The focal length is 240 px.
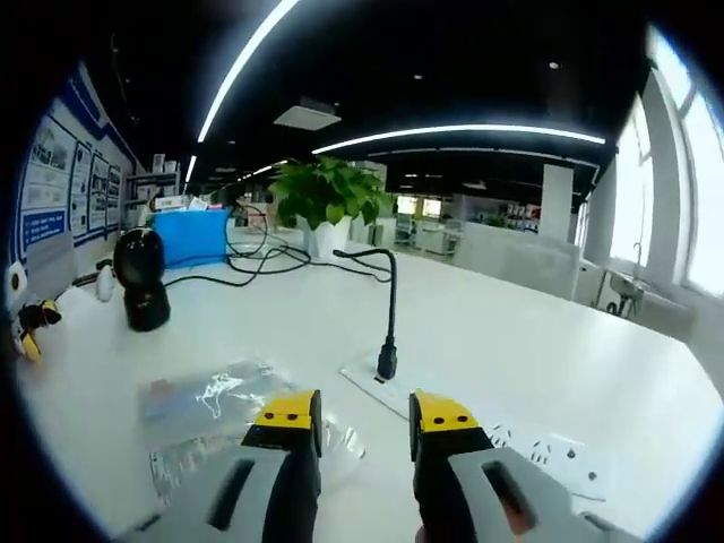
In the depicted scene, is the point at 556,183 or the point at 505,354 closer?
the point at 505,354

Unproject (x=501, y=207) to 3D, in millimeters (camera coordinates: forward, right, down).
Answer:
(4573, 2736, -1577)

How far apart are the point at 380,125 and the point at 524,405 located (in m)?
4.579

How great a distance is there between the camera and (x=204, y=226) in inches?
19.97

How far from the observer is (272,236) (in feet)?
3.311

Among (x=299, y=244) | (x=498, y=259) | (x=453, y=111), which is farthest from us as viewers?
(x=453, y=111)

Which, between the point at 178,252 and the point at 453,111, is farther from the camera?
the point at 453,111

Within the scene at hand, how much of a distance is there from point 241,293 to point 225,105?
4.373m

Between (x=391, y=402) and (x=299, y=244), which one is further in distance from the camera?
(x=299, y=244)

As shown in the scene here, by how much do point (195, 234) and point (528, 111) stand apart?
3.754m

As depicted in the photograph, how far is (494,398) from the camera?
19.5 cm

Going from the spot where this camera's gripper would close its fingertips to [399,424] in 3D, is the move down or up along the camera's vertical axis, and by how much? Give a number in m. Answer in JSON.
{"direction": "down", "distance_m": 0.062}

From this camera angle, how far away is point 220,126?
333.6 centimetres

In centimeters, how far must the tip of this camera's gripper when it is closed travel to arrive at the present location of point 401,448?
7.1

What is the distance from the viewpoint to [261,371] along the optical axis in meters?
0.205

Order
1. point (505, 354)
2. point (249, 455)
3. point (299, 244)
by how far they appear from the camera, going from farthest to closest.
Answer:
point (299, 244) → point (505, 354) → point (249, 455)

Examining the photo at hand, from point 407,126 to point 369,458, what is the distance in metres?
4.515

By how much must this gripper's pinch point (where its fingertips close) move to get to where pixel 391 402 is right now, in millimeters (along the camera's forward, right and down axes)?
(66, 3, 53)

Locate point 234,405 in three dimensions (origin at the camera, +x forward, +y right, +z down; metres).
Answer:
(0.148, -0.113, 0.100)

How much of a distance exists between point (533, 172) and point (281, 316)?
5.711 m

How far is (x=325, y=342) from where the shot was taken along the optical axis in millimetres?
279

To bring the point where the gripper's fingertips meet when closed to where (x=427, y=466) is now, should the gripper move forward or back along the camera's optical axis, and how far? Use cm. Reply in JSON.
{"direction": "back", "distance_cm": 7.1}

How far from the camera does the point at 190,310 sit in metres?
0.298

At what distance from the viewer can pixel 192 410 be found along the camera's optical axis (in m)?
0.128

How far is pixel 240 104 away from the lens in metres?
2.707

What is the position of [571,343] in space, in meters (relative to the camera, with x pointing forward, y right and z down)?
(0.293, 0.327, 0.107)

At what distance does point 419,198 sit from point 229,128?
4.525 m
